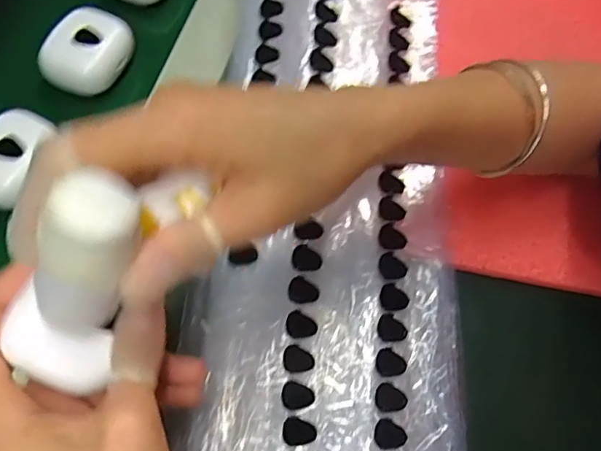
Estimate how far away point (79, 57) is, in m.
0.333
